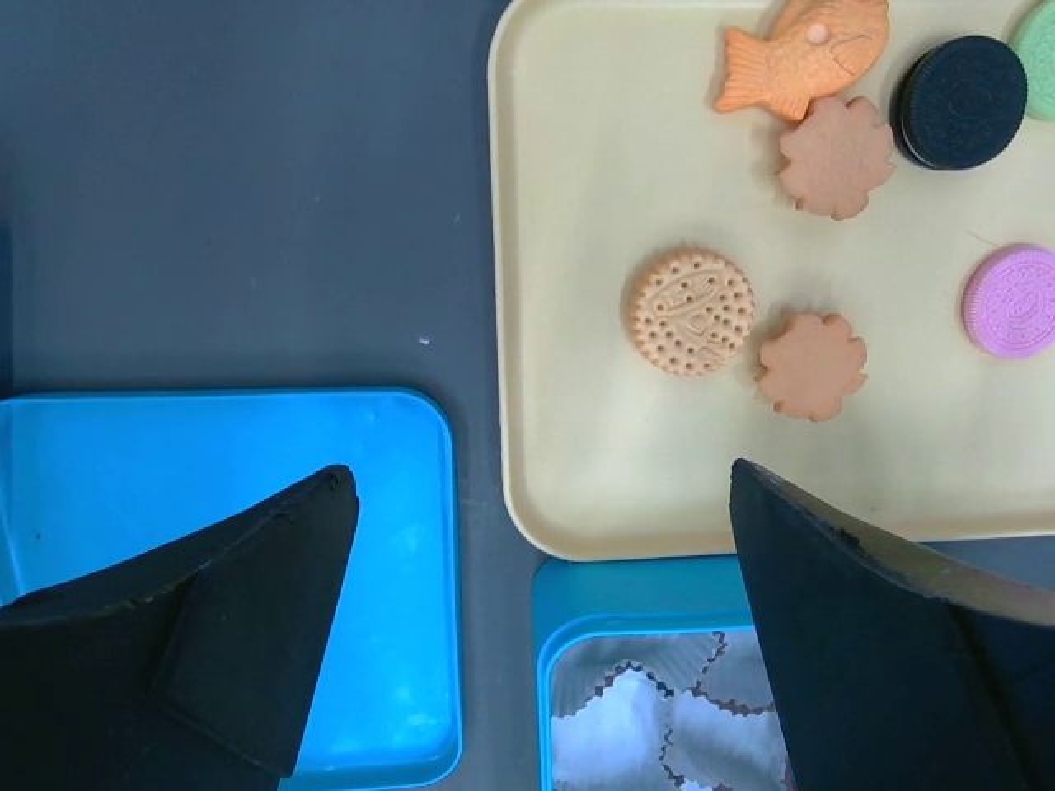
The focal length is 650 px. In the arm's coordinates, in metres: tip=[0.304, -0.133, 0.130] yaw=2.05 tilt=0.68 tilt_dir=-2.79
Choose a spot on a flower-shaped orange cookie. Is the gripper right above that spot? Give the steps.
Flower-shaped orange cookie: pixel (841, 149)
Where the gripper would land: (515, 389)
Error right in the picture ≈ 0.119 m
Error up in the picture ≈ 0.089 m
Picture right, in the arm's axes = (cos(yaw), sin(yaw)) = (cos(2.05), sin(2.05)) = (-0.461, 0.887)
Picture up, in the arm's axes = (-sin(yaw), cos(yaw)) = (-0.887, -0.461)
Move = error right * picture right + error up * picture up = 0.119 * (-0.461, 0.887) + 0.089 * (-0.887, -0.461) = (-0.134, 0.065) m
New position = tip + move = (0.304, -0.133) + (-0.134, 0.065) = (0.170, -0.068) m
Length of the move = sqrt((-0.134)^2 + 0.065^2) = 0.149 m
Lined up (within 0.02 m)? 0.149 >= 0.02, so no
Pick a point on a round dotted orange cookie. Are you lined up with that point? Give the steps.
Round dotted orange cookie: pixel (689, 317)
Where the gripper would land: (515, 389)
Error right in the picture ≈ 0.067 m
Error up in the picture ≈ 0.028 m
Picture right, in the arm's axes = (cos(yaw), sin(yaw)) = (cos(2.05), sin(2.05)) = (-0.461, 0.887)
Picture up, in the arm's axes = (-sin(yaw), cos(yaw)) = (-0.887, -0.461)
Move = error right * picture right + error up * picture up = 0.067 * (-0.461, 0.887) + 0.028 * (-0.887, -0.461) = (-0.056, 0.047) m
New position = tip + move = (0.304, -0.133) + (-0.056, 0.047) = (0.248, -0.086) m
Length of the move = sqrt((-0.056)^2 + 0.047^2) = 0.073 m
Lined up (within 0.02 m)? 0.073 >= 0.02, so no
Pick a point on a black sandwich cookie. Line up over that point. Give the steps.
Black sandwich cookie: pixel (958, 106)
Where the gripper would land: (515, 389)
Error right in the picture ≈ 0.162 m
Error up in the picture ≈ 0.104 m
Picture right, in the arm's axes = (cos(yaw), sin(yaw)) = (cos(2.05), sin(2.05)) = (-0.461, 0.887)
Picture up, in the arm's axes = (-sin(yaw), cos(yaw)) = (-0.887, -0.461)
Move = error right * picture right + error up * picture up = 0.162 * (-0.461, 0.887) + 0.104 * (-0.887, -0.461) = (-0.167, 0.096) m
New position = tip + move = (0.304, -0.133) + (-0.167, 0.096) = (0.137, -0.037) m
Length of the move = sqrt((-0.167)^2 + 0.096^2) = 0.193 m
Already lined up (within 0.02 m)? 0.193 >= 0.02, so no
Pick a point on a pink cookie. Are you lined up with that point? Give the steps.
Pink cookie: pixel (1009, 297)
Where the gripper would land: (515, 389)
Error right in the picture ≈ 0.200 m
Error up in the picture ≈ 0.034 m
Picture right, in the arm's axes = (cos(yaw), sin(yaw)) = (cos(2.05), sin(2.05)) = (-0.461, 0.887)
Picture up, in the arm's axes = (-sin(yaw), cos(yaw)) = (-0.887, -0.461)
Move = error right * picture right + error up * picture up = 0.200 * (-0.461, 0.887) + 0.034 * (-0.887, -0.461) = (-0.122, 0.162) m
New position = tip + move = (0.304, -0.133) + (-0.122, 0.162) = (0.182, 0.029) m
Length of the move = sqrt((-0.122)^2 + 0.162^2) = 0.203 m
Lined up (within 0.02 m)? 0.203 >= 0.02, so no
